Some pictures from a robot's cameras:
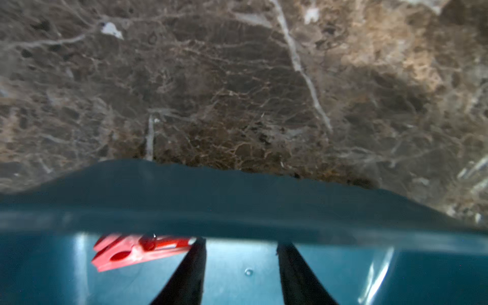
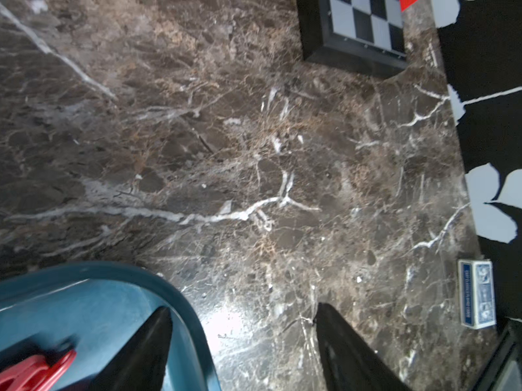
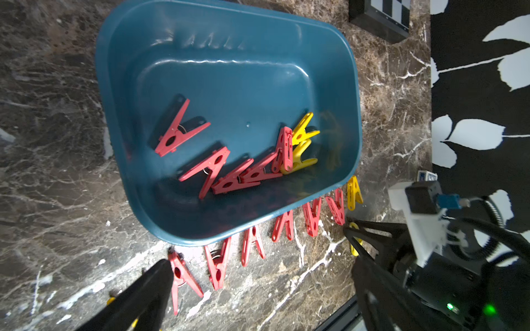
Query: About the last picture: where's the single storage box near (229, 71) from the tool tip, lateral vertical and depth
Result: Move 3.4 cm left, 7.7 cm up and 16.4 cm forward.
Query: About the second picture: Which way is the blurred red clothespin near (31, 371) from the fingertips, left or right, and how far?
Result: 10.1 cm left or so.
